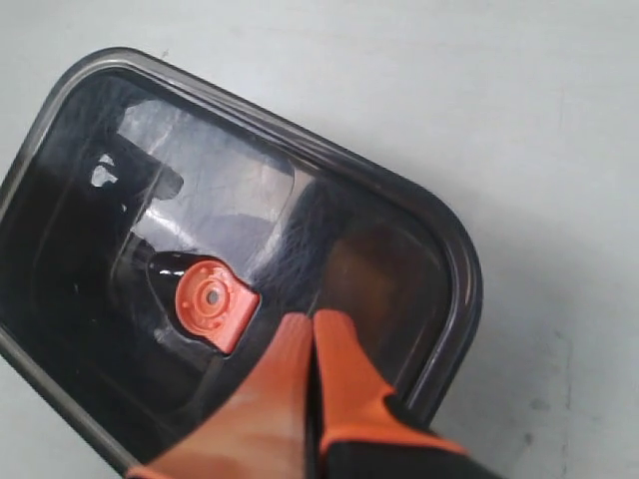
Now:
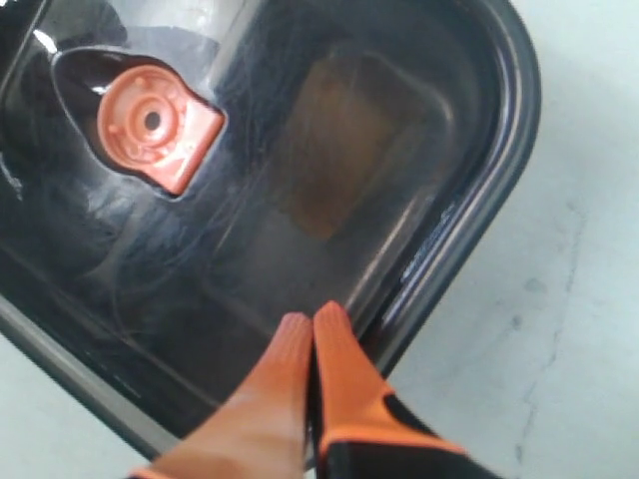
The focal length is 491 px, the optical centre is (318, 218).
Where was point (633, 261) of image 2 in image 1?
[618, 380]
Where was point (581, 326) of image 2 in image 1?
[584, 440]
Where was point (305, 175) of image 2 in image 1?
hidden
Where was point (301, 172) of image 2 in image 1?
hidden
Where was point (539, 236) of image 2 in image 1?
[535, 361]
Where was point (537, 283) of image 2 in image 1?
[540, 403]
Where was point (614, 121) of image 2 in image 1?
[580, 263]
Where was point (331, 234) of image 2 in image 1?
hidden
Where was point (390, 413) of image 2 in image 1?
on the gripper
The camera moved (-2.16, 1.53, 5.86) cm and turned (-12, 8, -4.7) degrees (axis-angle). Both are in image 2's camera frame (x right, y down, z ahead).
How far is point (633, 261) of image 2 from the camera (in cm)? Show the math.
Same point in image 1: (618, 380)
Lens distortion: small
With the camera's turn undone = (618, 380) rotated by (12, -8, 4.7) degrees = (511, 283)
Parallax in x = 511 − 633 = -122 px
Pixels from centre = 511 − 318 = 193 px
Depth = (focal length × move right − pixels from centre × move ahead) ÷ parallax = (491 × (-2.16) − 193 × 5.86) ÷ (-122) = (-1060.56 − 1130.98) ÷ (-122) = -2191.54 ÷ (-122) = 18.0 cm
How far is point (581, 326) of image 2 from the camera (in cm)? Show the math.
Same point in image 1: (584, 440)
Lens distortion: small
With the camera's turn undone = (584, 440) rotated by (12, -8, 4.7) degrees = (474, 332)
Parallax in x = 474 − 581 = -107 px
Pixels from centre = 474 − 318 = 156 px
Depth = (focal length × move right − pixels from centre × move ahead) ÷ parallax = (491 × (-2.16) − 156 × 5.86) ÷ (-107) = (-1060.56 − 914.16) ÷ (-107) = -1974.72 ÷ (-107) = 18.5 cm
